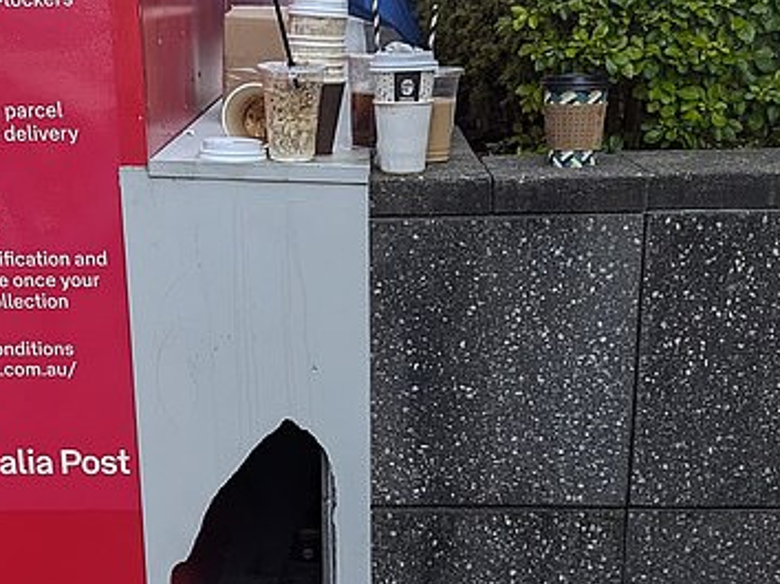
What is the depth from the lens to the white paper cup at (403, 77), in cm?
264.5
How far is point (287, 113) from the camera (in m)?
2.635
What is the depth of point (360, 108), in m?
2.832
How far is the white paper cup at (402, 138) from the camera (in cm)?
265.0
